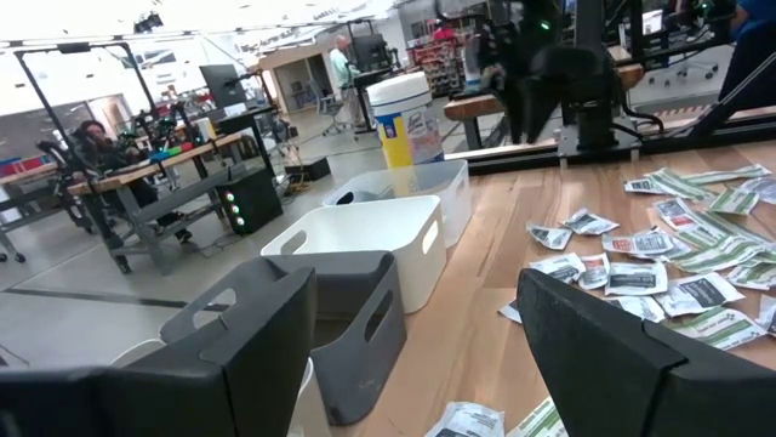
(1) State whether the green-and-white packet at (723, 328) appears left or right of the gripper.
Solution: Hmm, right.
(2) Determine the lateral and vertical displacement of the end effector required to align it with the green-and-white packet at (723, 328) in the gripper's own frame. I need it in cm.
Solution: Move the gripper 24.0 centimeters right and 11.9 centimeters down.
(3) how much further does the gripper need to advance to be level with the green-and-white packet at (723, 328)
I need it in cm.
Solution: Still 15.1 centimeters.
